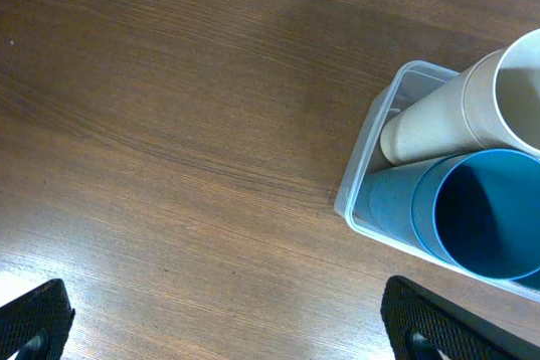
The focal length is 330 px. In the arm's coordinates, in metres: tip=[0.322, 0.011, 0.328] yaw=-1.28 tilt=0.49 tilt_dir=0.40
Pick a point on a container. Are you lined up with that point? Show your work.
Container: pixel (420, 77)
Where the gripper would land: (243, 213)
Gap right in the picture ~ 0.181 m
Gap up in the picture ~ 0.148 m
Picture right, in the arm's axes = (cos(yaw), sin(yaw)) = (cos(-1.28), sin(-1.28)) = (0.287, -0.958)
Picture up, in the arm's axes = (-sin(yaw), cos(yaw)) = (0.958, 0.287)
Move = gap right * picture right + gap up * picture up = 0.181 * (0.287, -0.958) + 0.148 * (0.958, 0.287) = (0.194, -0.131) m
Target = tip + move = (0.322, 0.011) + (0.194, -0.131) = (0.516, -0.120) m
Distance to move = sqrt(0.194**2 + (-0.131)**2) = 0.234 m
Lined up (within 0.02 m)? 0.234 >= 0.02, so no
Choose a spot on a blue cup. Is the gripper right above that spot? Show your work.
Blue cup: pixel (461, 204)
Where the gripper would land: (243, 213)
Gap right in the picture ~ 0.214 m
Gap up in the picture ~ 0.020 m
Picture right, in the arm's axes = (cos(yaw), sin(yaw)) = (cos(-1.28), sin(-1.28)) = (0.287, -0.958)
Picture up, in the arm's axes = (-sin(yaw), cos(yaw)) = (0.958, 0.287)
Move = gap right * picture right + gap up * picture up = 0.214 * (0.287, -0.958) + 0.020 * (0.958, 0.287) = (0.081, -0.199) m
Target = tip + move = (0.322, 0.011) + (0.081, -0.199) = (0.403, -0.188) m
Distance to move = sqrt(0.081**2 + (-0.199)**2) = 0.215 m
Lined up (within 0.02 m)? 0.215 >= 0.02, so no
